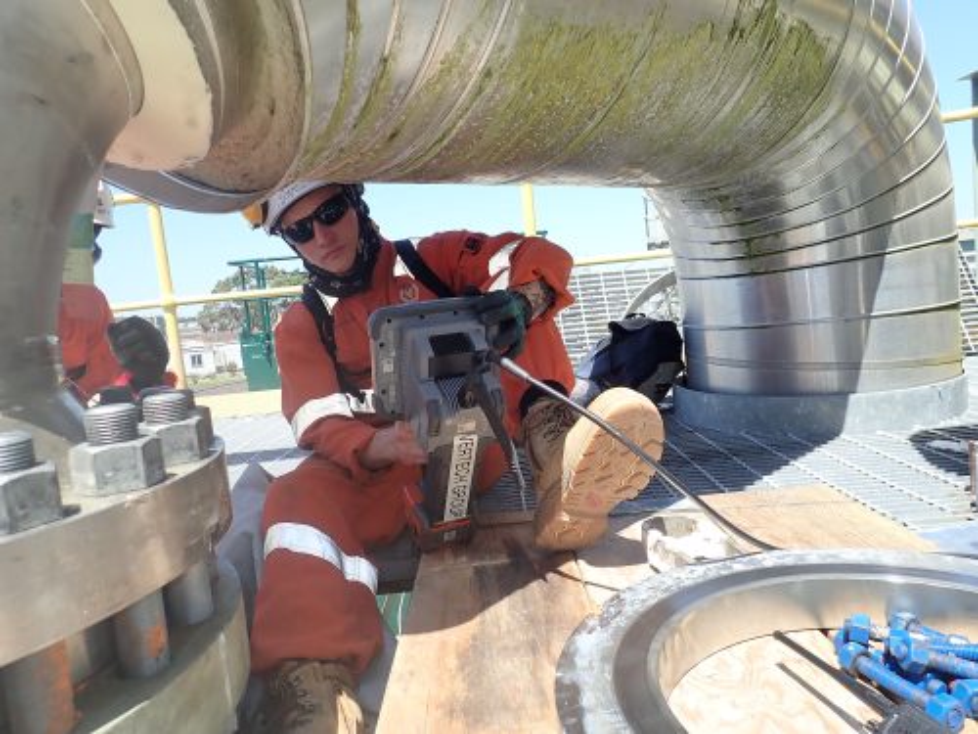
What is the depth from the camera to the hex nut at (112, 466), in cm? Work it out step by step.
Edges: (69, 474), (164, 460)
Real size across the view ≈ 7.9 cm
Apparent size = √((164 - 69)² + (474 - 460)²) = 96 px
Focal length ≈ 730 px
Depth = focal length × real size / apparent size = 730 × 7.9 / 96 = 60.1 cm
